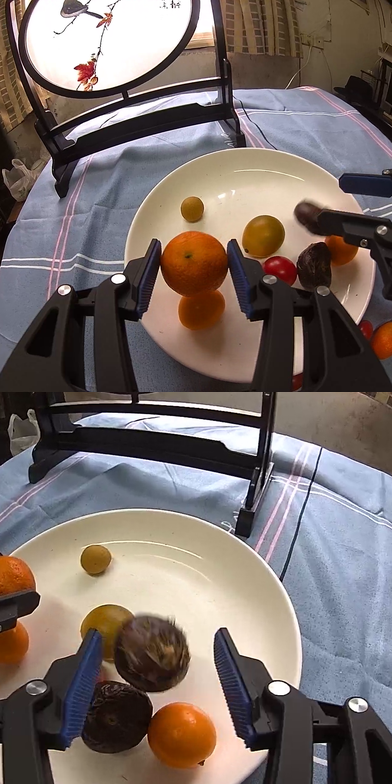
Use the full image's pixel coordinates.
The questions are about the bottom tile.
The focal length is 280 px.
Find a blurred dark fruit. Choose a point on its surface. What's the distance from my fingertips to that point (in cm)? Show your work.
Where the fingertips would meet: at (162, 641), depth ≈ 12.9 cm
Blurred dark fruit: at (153, 653), depth ≈ 13.6 cm
Forward = object depth − fingertip depth = 13.6 − 12.9 = 0.7 cm
Right of the fingertips ≈ -0.4 cm
Down from the fingertips ≈ 0.9 cm
Total distance = √(forward² + right² + down²) = √(0.7² + (-0.4)² + 0.9²) = 1.2 cm
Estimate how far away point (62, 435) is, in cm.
41.3
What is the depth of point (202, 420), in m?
0.497
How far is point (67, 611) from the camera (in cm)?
22.3
